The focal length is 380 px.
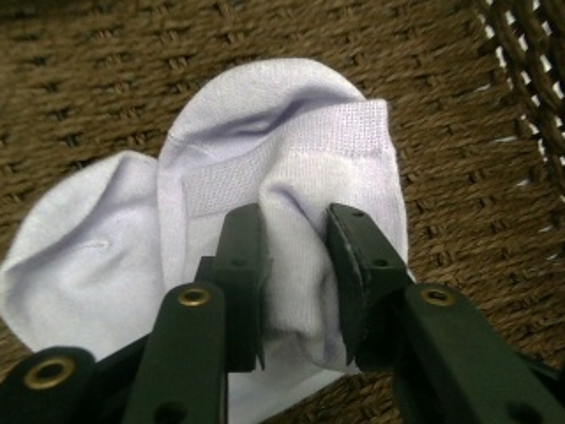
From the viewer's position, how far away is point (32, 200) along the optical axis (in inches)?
5.40

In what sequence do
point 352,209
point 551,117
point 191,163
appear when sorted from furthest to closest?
point 551,117
point 191,163
point 352,209

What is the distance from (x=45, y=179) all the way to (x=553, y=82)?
8.09 inches

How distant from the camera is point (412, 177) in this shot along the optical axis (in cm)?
17.0

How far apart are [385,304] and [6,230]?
136mm

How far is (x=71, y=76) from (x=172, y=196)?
74 mm

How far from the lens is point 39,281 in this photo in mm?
114

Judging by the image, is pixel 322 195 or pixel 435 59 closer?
pixel 322 195

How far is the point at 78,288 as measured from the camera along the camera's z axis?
11.7 centimetres

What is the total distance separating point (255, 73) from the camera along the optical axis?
11.0 centimetres

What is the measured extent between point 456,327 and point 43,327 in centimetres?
11.5

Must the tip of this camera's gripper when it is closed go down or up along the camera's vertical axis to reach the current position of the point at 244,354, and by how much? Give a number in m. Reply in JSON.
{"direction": "down", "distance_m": 0.021}

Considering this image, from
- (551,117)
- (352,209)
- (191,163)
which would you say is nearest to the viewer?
(352,209)

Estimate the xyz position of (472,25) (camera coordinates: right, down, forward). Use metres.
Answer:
(0.088, -0.087, 0.183)

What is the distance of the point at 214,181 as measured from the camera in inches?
4.61

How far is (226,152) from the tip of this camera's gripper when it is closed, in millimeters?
33

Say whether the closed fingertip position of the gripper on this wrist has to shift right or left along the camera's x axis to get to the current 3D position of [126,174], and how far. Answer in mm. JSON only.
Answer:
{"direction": "left", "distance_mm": 54}

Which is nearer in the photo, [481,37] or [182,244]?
[182,244]

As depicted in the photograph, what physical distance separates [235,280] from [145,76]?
11.4cm

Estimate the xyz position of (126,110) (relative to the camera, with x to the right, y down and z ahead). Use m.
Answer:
(-0.063, -0.041, 0.148)

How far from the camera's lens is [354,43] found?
171 millimetres

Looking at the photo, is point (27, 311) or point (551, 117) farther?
point (551, 117)

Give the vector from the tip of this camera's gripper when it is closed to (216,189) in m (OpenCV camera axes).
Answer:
(-0.023, -0.013, 0.004)

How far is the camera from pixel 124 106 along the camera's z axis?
14.8 centimetres

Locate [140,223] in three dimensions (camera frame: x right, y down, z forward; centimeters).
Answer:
(-4.7, 0.4, 12.3)

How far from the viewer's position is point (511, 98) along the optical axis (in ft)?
0.596

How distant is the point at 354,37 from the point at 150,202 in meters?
0.116
